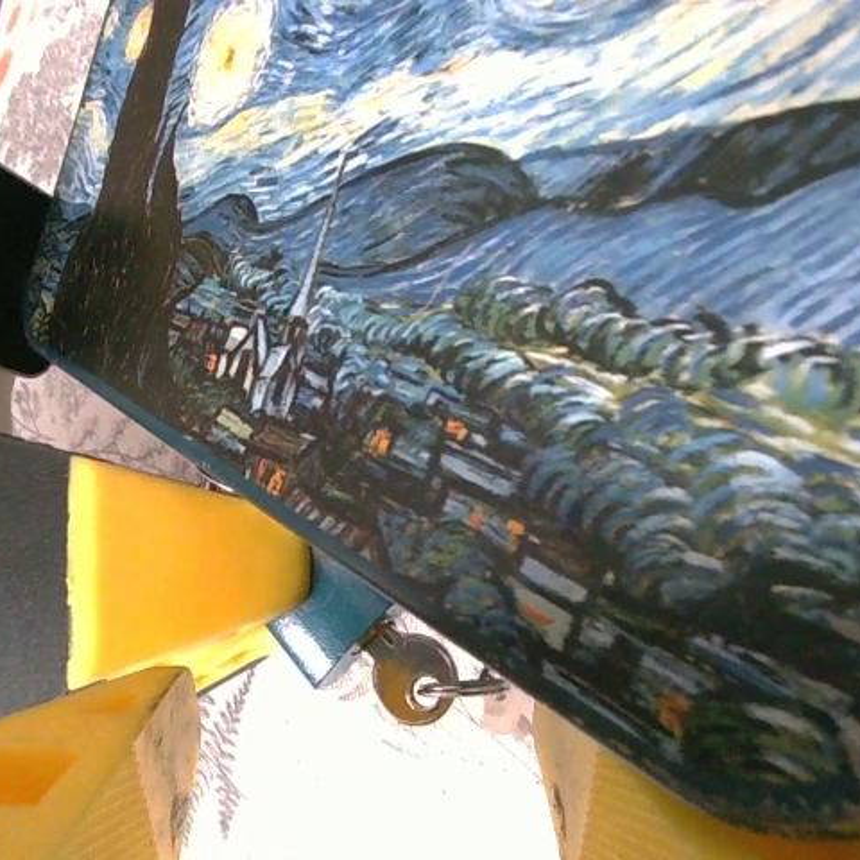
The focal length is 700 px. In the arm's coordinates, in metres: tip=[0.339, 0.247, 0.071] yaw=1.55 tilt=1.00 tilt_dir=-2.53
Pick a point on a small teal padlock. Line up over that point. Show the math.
Small teal padlock: pixel (316, 640)
Where the gripper would land: (448, 689)
Offset right in the image: about -0.020 m
Offset up in the image: about 0.008 m
Image right, in the arm's axes = (cos(yaw), sin(yaw)) = (cos(1.55), sin(1.55)) = (0.021, 1.000)
Image up, in the arm's axes = (-sin(yaw), cos(yaw)) = (-1.000, 0.021)
Move = offset right * image right + offset up * image up = -0.020 * (0.021, 1.000) + 0.008 * (-1.000, 0.021) = (-0.008, -0.020) m
New position = tip + move = (0.339, 0.247) + (-0.008, -0.020) = (0.331, 0.227) m
Distance to move = sqrt((-0.008)^2 + (-0.020)^2) = 0.022 m
Lined up before the move (within 0.02 m)? 0.022 >= 0.02, so no
